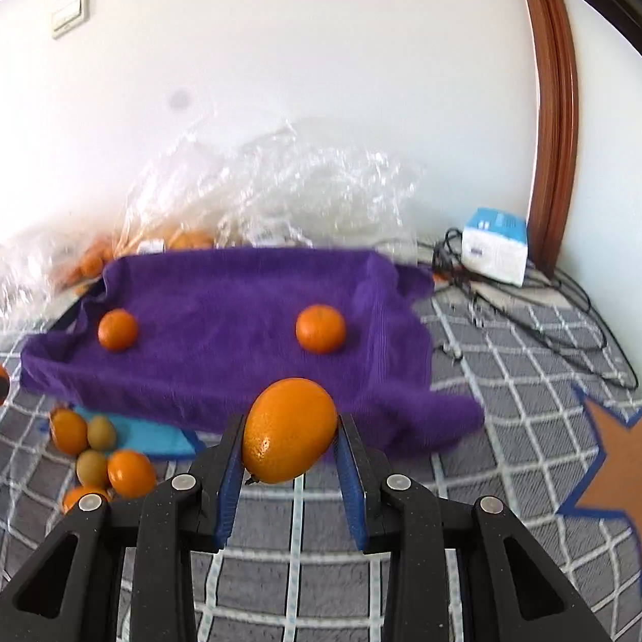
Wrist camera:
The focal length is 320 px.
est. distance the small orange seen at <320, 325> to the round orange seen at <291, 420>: 5.7 in.
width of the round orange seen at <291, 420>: 1.5 in.
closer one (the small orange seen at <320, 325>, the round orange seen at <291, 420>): The round orange.
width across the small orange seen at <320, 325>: 1.5 in.
